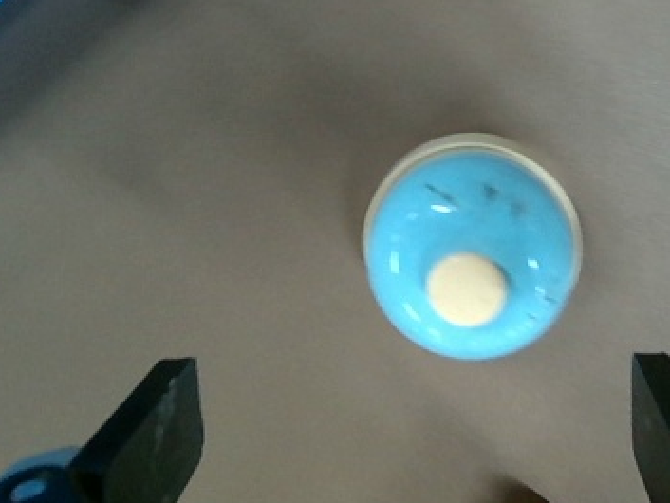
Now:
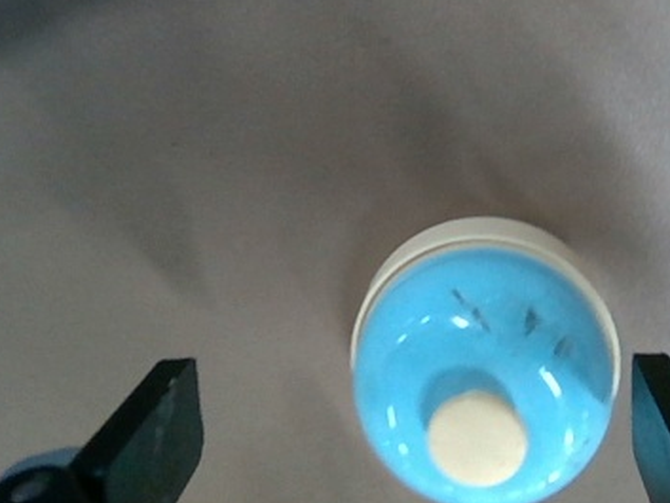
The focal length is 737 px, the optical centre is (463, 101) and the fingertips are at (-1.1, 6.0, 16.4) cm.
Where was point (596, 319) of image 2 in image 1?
[547, 188]
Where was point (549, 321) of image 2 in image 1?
[504, 192]
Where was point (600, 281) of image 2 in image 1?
[551, 165]
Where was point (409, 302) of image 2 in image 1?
[397, 205]
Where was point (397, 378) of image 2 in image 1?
[398, 261]
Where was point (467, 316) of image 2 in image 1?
[441, 201]
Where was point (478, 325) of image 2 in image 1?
[450, 206]
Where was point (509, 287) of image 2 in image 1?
[469, 175]
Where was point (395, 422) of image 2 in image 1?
[403, 293]
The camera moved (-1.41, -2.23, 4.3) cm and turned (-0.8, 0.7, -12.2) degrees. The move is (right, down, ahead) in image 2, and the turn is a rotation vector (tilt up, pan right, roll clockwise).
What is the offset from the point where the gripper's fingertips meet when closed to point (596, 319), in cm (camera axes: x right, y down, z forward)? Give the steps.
Match in image 1: (547, 188)
Lens distortion: small
With the camera's turn undone = (547, 188) rotated by (0.8, -0.7, 12.2) degrees = (519, 192)
Shift in y = 192 - 319 = -127 px
Pixels from centre = 192 - 101 = 91 px
Depth = (focal length × move down - pixels from centre × move ahead) / shift = (737 × (-2.23) - 91 × 4.3) / (-127) = (-1643.51 - 391.3) / (-127) = -2034.81 / (-127) = 16.0 cm
Right of the camera = (x - centre x) × depth / focal length = (596 - 463) × 16.0 / 737 = 2.9 cm
Down from the camera = (y - centre y) × depth / focal length = (319 - 101) × 16.0 / 737 = 4.7 cm
Offset = (right, down, depth) - fingertips = (2.9, 4.7, 16.0) - (-1.1, 6.0, 16.4) = (4.0, -1.3, -0.4) cm
Would closing now pinch that exact spot? maybe
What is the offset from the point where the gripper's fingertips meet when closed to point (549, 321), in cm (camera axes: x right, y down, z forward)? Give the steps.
Match in image 1: (504, 192)
Lens distortion: small
With the camera's turn undone = (504, 192) rotated by (0.8, -0.7, 12.2) degrees = (476, 187)
Shift in y = 187 - 321 = -134 px
Pixels from centre = 187 - 101 = 86 px
Depth = (focal length × move down - pixels from centre × move ahead) / shift = (737 × (-2.23) - 86 × 4.3) / (-134) = (-1643.51 - 369.8) / (-134) = -2013.31 / (-134) = 15.0 cm
Right of the camera = (x - centre x) × depth / focal length = (549 - 463) × 15.0 / 737 = 1.8 cm
Down from the camera = (y - centre y) × depth / focal length = (321 - 101) × 15.0 / 737 = 4.5 cm
Offset = (right, down, depth) - fingertips = (1.8, 4.5, 15.0) - (-1.1, 6.0, 16.4) = (2.9, -1.5, -1.4) cm
Would closing now pinch that exact spot? maybe
